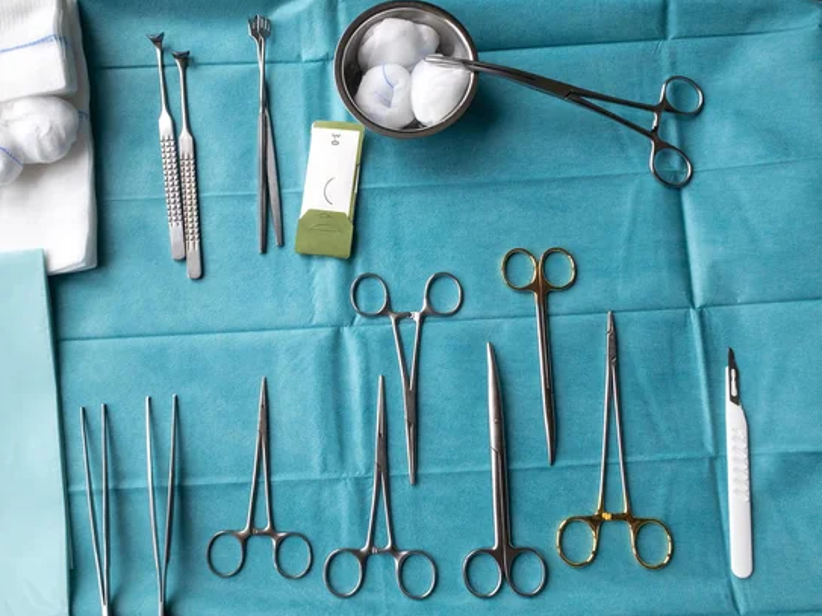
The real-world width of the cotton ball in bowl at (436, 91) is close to 3.9 cm.
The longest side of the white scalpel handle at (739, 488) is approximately 12.9 cm.
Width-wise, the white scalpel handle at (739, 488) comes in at 1.3 cm.
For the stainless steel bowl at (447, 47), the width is 9.1 cm.
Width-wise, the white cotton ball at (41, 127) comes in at 4.5 cm.
